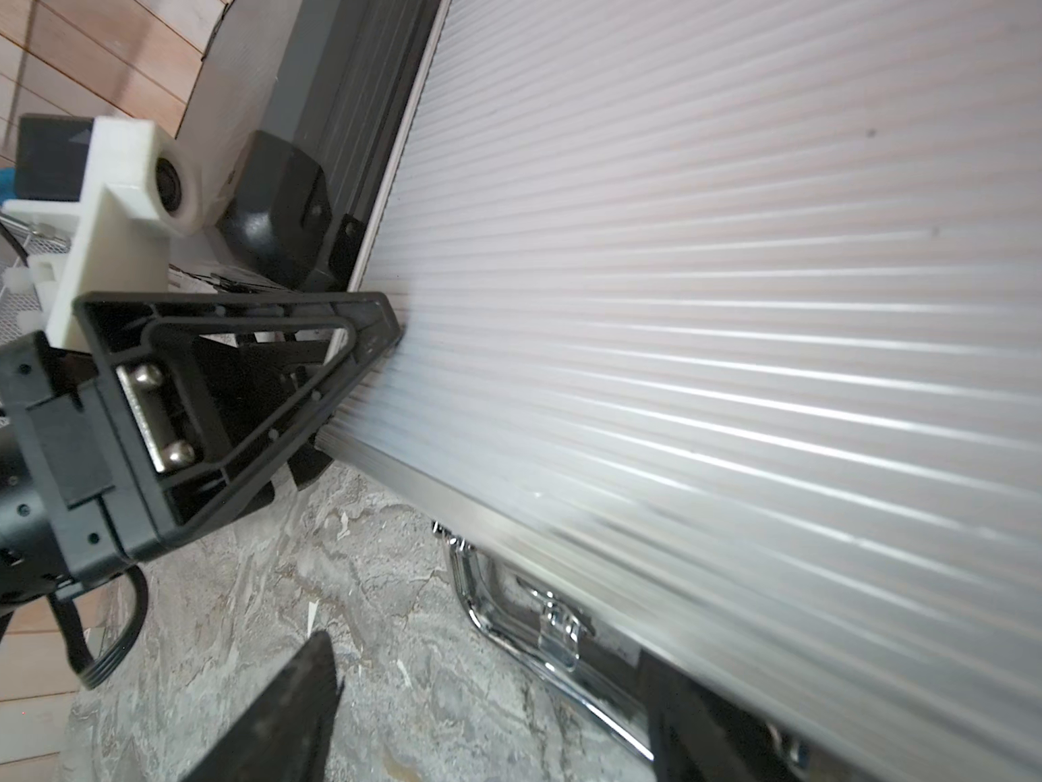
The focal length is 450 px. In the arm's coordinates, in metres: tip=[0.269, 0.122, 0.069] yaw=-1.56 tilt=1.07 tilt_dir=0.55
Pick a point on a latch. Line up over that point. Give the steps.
Latch: at (562, 631)
Spot straight below the gripper: (497, 659)
Gap right in the picture: about -0.025 m (as if seen from straight overhead; perspective puts the point's pixel right of the landing spot)
Gap up in the picture: about 0.002 m
Picture right, in the arm's axes = (cos(yaw), sin(yaw)) = (cos(-1.56), sin(-1.56)) = (0.011, -1.000)
Picture up, in the arm's axes = (-sin(yaw), cos(yaw)) = (1.000, 0.011)
Move = gap right * picture right + gap up * picture up = -0.025 * (0.011, -1.000) + 0.002 * (1.000, 0.011) = (0.002, 0.025) m
Goal = tip + move = (0.269, 0.122) + (0.002, 0.025) = (0.271, 0.147) m
Length of the move = sqrt(0.002^2 + 0.025^2) = 0.025 m
Lined up to begin with (within 0.02 m)? 0.025 >= 0.02, so no
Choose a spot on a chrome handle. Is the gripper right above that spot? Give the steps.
Chrome handle: at (501, 631)
Spot straight below the gripper: (497, 659)
Gap right in the picture: about -0.052 m
Gap up in the picture: about 0.002 m
Picture right, in the arm's axes = (cos(yaw), sin(yaw)) = (cos(-1.56), sin(-1.56)) = (0.011, -1.000)
Picture up, in the arm's axes = (-sin(yaw), cos(yaw)) = (1.000, 0.011)
Move = gap right * picture right + gap up * picture up = -0.052 * (0.011, -1.000) + 0.002 * (1.000, 0.011) = (0.001, 0.052) m
Goal = tip + move = (0.269, 0.122) + (0.001, 0.052) = (0.270, 0.174) m
Length of the move = sqrt(0.001^2 + 0.052^2) = 0.052 m
Lined up (within 0.02 m)? 0.052 >= 0.02, so no
